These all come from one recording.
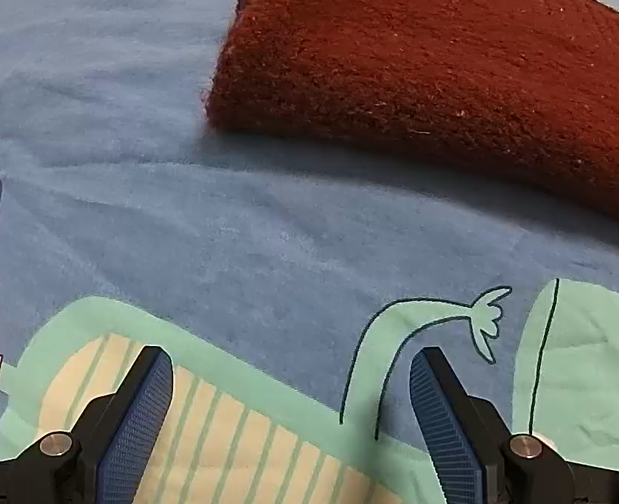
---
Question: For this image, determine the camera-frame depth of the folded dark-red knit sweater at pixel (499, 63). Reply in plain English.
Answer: From the lens, the folded dark-red knit sweater at pixel (499, 63) is about 16.4 cm away.

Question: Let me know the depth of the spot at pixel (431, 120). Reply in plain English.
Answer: Seen from the camera, the spot at pixel (431, 120) lies at a depth of 15.0 cm.

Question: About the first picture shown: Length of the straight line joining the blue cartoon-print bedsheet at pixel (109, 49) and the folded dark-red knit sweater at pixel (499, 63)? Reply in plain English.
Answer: Straight-line distance, the blue cartoon-print bedsheet at pixel (109, 49) to the folded dark-red knit sweater at pixel (499, 63): 18.8 cm.

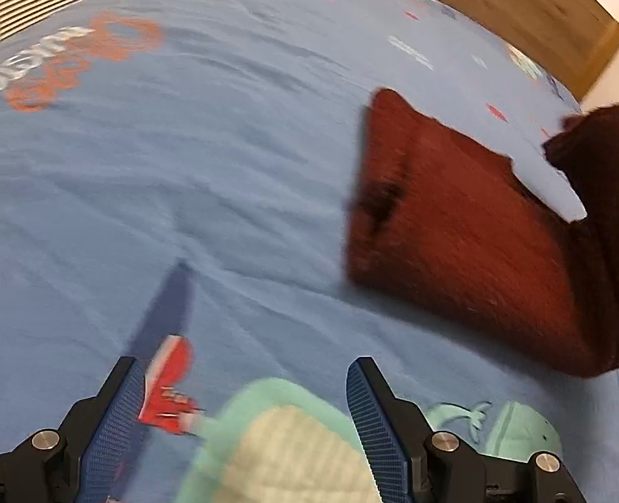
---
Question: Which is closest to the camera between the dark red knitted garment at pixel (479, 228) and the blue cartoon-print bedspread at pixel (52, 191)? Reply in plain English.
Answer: Comparing how far the dark red knitted garment at pixel (479, 228) and the blue cartoon-print bedspread at pixel (52, 191) are from the camera, the nearer is the blue cartoon-print bedspread.

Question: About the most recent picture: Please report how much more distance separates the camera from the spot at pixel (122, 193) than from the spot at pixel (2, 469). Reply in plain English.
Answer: From the viewpoint, the spot at pixel (122, 193) is farther than the spot at pixel (2, 469) by approximately 17.0 cm.

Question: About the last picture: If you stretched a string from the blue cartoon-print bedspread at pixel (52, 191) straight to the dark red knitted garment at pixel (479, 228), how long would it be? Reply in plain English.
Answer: Measured point to point, the blue cartoon-print bedspread at pixel (52, 191) and the dark red knitted garment at pixel (479, 228) are 30.1 cm apart.

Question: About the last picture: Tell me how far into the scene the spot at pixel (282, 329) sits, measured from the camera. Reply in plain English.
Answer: The spot at pixel (282, 329) has a depth from the camera of 21.1 cm.

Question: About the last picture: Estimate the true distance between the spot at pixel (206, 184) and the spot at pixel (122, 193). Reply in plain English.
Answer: Going straight from the spot at pixel (206, 184) to the spot at pixel (122, 193) covers 5.8 cm.

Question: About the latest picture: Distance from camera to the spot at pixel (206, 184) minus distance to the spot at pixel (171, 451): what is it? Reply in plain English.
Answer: Along the optical axis, the spot at pixel (206, 184) is offset behind the spot at pixel (171, 451) by 10.2 cm.

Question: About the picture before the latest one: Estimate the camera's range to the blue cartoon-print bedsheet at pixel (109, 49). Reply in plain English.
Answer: The blue cartoon-print bedsheet at pixel (109, 49) is at a depth of 20.0 cm.

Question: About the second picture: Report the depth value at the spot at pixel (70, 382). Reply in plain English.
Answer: Looking through the camera, the spot at pixel (70, 382) is about 15.2 cm away.

